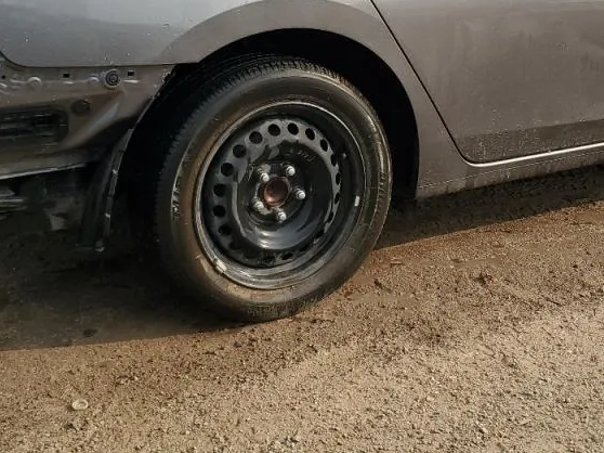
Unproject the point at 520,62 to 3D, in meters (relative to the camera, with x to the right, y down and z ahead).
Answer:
(0.69, -0.52, 3.45)

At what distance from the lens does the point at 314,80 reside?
3143 millimetres

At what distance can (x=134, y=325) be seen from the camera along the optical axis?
3.35 meters

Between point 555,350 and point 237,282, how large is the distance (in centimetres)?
94

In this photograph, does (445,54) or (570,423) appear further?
(445,54)

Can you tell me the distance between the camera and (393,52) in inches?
127

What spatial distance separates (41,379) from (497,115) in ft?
5.20

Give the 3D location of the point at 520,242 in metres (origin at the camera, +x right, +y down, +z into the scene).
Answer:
(0.78, 0.06, 3.94)

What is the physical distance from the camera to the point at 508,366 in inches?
121

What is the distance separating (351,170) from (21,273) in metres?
1.18

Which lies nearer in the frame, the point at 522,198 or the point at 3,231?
the point at 3,231

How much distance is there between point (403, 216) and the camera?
166 inches

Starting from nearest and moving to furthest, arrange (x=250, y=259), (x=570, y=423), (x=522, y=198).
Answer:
(x=570, y=423) → (x=250, y=259) → (x=522, y=198)

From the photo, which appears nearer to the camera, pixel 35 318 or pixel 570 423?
pixel 570 423

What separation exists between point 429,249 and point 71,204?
1.38 meters

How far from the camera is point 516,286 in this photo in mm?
3585

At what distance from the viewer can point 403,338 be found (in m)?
3.26

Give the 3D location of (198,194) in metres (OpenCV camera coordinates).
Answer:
(-0.29, -0.09, 3.12)

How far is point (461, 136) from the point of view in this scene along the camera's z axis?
3471mm

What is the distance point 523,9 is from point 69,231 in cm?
152

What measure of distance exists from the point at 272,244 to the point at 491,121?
2.69ft

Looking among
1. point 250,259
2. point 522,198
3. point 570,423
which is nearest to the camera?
point 570,423

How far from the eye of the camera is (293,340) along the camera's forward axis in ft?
10.7
